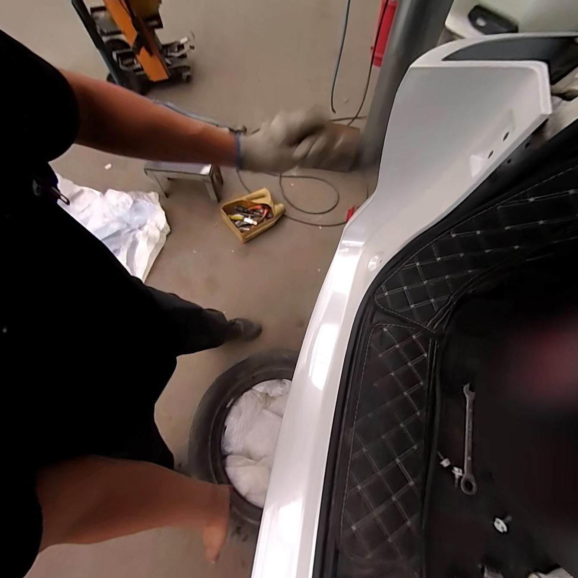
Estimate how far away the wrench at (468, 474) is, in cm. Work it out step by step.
Edge pixels: (465, 385), (469, 495)
Actual span across the view ≈ 18.5 cm
Span in the image = √((469 − 465)² + (495 − 385)²) = 110 px
Focal length ≈ 300 px
Distance from the camera = focal length × actual span ÷ span in the image = 300 × 18.5 ÷ 110 = 50.5 cm
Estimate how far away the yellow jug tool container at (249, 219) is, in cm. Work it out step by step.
Edge pixels: (233, 233), (281, 203)
Actual span across the view ≈ 29.6 cm
Span in the image = √((281 − 233)² + (233 − 203)²) = 57 px
Distance from the camera = focal length × actual span ÷ span in the image = 300 × 29.6 ÷ 57 = 155.8 cm
